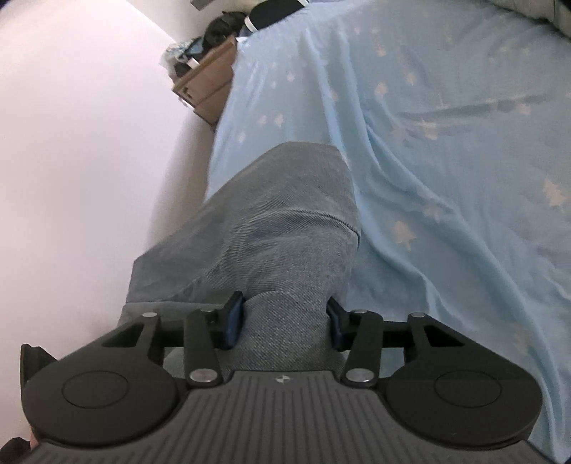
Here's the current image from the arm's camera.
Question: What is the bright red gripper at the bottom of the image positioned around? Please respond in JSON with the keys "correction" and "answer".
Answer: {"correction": "The gripper is black, not bright red.", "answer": "a bunched piece of dark grey fabric"}

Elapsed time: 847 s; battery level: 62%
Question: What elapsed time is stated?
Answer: 847 s

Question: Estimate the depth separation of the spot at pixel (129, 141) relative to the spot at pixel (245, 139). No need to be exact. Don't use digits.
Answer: fourteen inches

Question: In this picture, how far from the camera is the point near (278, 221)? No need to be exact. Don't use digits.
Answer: five inches

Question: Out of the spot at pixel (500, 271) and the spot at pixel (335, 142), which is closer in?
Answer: the spot at pixel (500, 271)

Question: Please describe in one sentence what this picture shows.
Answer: A black gripper is positioned around a bunched piece of dark grey fabric above a light blue patterned cloth, with a pale surface to the left.

